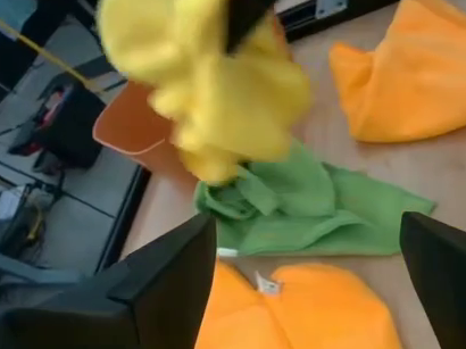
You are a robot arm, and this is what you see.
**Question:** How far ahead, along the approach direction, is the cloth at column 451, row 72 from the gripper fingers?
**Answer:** 28.5 centimeters

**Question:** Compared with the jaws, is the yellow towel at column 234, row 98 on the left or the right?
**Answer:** Left

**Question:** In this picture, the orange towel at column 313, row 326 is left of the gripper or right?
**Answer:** Right

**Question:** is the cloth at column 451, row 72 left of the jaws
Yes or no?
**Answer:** No

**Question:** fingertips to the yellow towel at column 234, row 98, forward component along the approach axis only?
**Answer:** 14.2 centimeters

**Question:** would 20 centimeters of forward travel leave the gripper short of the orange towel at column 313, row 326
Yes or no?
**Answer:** No

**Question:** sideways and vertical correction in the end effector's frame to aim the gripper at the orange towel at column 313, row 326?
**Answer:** 1.9 centimeters right / 16.8 centimeters down

